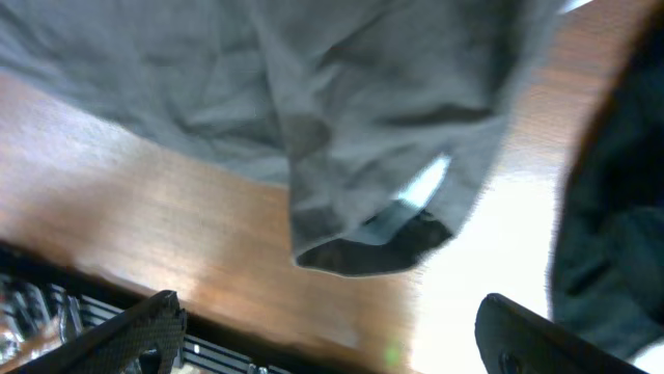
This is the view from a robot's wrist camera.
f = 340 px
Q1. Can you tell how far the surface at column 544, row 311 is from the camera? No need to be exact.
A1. 0.26 m

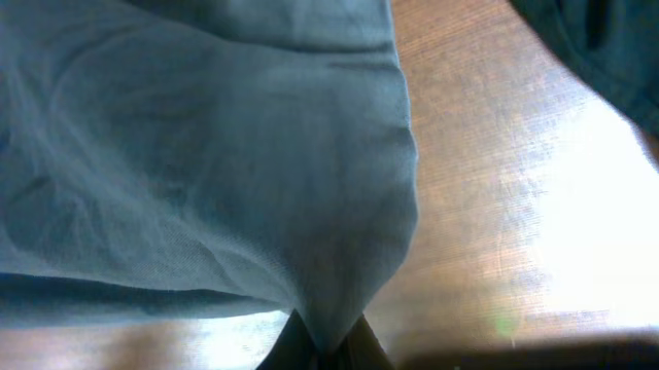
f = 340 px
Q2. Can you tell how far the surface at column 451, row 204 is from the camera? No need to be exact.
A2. 0.20 m

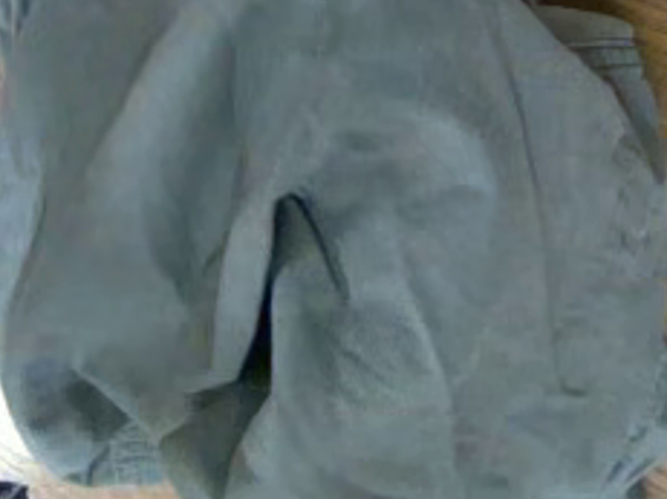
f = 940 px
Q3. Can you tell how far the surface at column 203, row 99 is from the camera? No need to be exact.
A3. 0.28 m

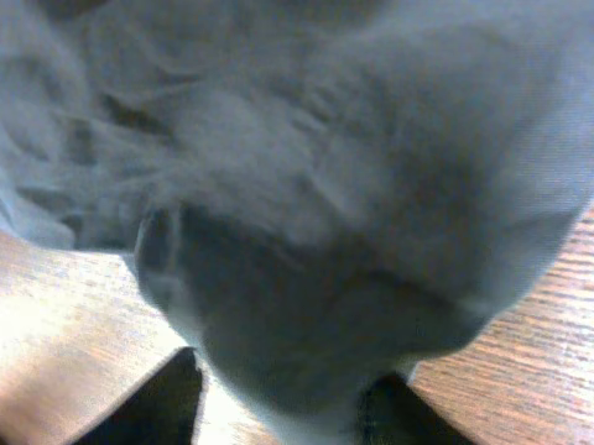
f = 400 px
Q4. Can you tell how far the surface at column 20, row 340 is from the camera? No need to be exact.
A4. 0.23 m

